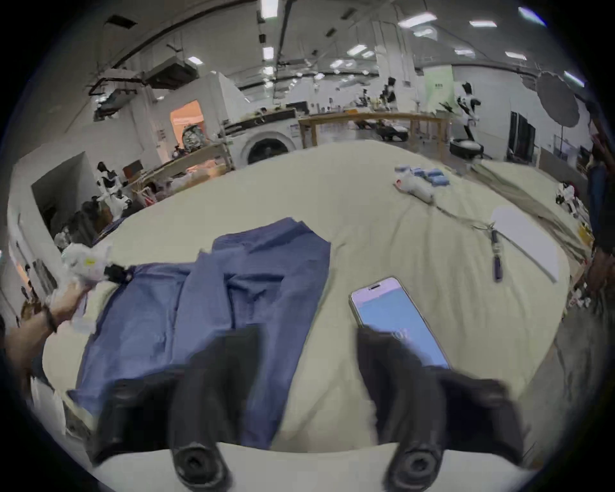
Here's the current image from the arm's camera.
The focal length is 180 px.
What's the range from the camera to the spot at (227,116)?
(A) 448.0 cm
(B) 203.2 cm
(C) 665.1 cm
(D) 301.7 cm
A
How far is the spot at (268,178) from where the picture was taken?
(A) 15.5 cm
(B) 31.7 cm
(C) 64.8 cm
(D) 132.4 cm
C
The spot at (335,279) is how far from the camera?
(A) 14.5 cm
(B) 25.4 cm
B
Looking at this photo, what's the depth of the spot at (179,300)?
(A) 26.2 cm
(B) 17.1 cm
A
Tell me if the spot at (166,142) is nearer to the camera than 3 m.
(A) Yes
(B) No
B
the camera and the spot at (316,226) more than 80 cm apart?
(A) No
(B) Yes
A
